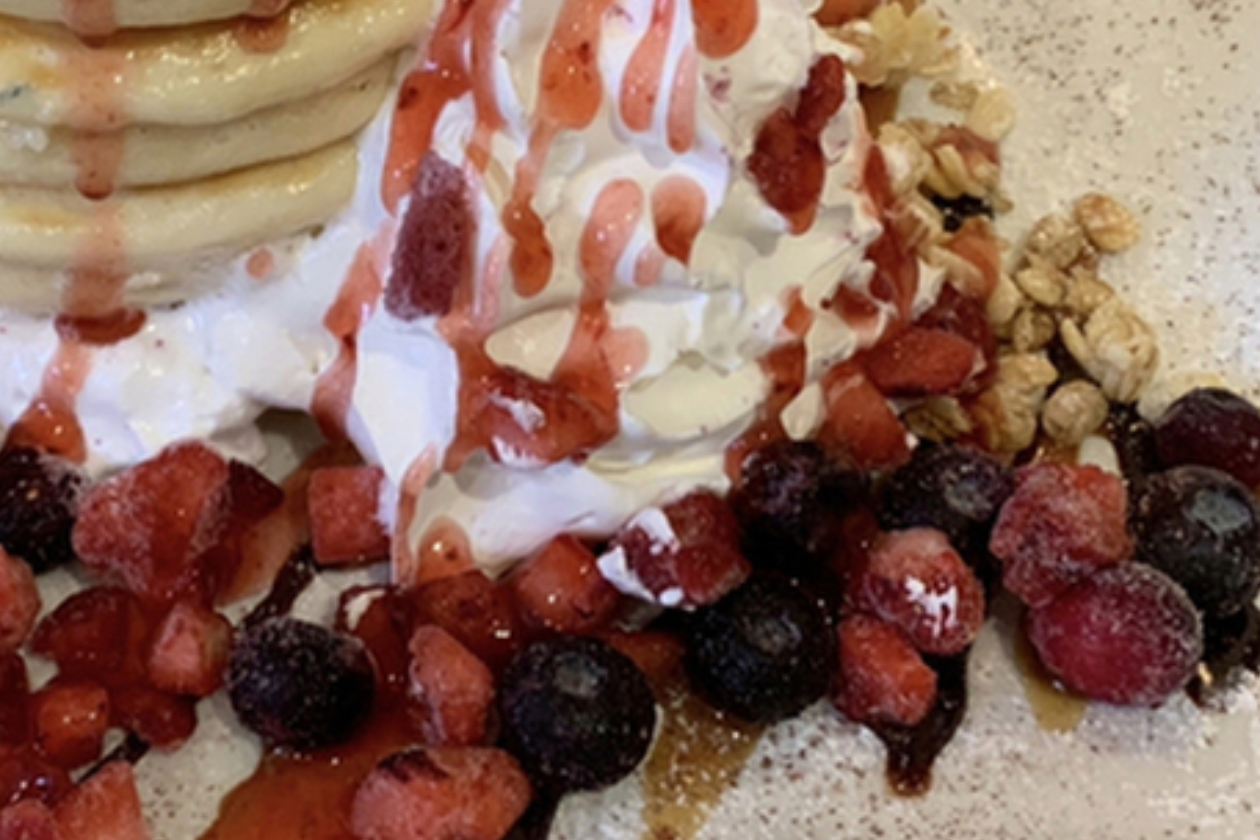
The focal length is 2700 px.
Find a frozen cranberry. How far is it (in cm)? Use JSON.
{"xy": [1120, 636], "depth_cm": 27.4}
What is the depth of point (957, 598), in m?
0.279
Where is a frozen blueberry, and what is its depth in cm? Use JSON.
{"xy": [576, 714], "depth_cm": 26.9}
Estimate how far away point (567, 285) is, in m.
0.283
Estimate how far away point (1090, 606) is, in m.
0.278
